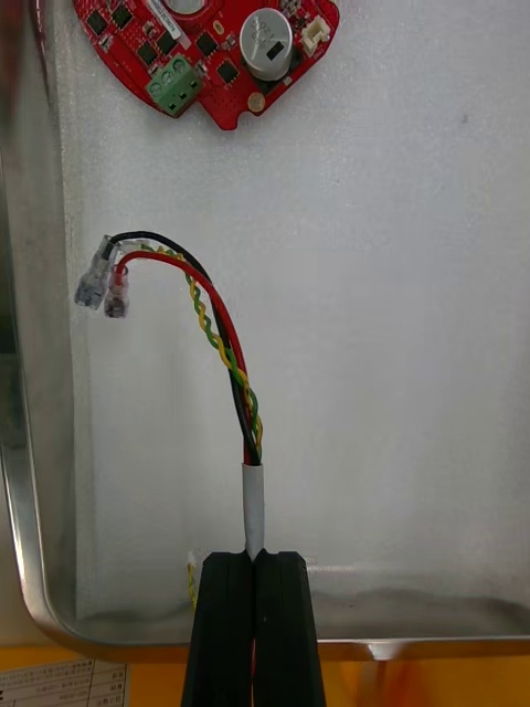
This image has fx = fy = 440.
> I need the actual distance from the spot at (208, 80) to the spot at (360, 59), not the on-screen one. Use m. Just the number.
0.054
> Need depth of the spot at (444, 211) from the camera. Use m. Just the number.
0.168
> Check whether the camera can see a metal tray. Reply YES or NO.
YES
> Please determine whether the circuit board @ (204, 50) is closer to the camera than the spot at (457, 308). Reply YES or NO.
YES
